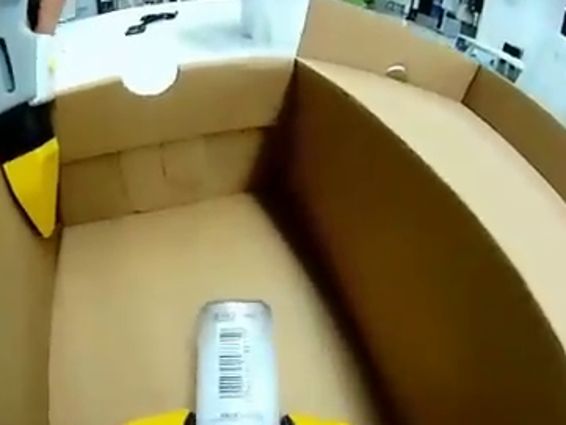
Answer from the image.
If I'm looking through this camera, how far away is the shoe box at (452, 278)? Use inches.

3.8 inches.

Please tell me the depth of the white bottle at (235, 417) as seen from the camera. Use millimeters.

89 millimeters.

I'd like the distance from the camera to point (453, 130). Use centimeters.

14.9 centimeters.

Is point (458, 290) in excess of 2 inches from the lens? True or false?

True.

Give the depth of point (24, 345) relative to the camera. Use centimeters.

9.9 centimeters.

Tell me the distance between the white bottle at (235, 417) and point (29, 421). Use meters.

0.087 meters.

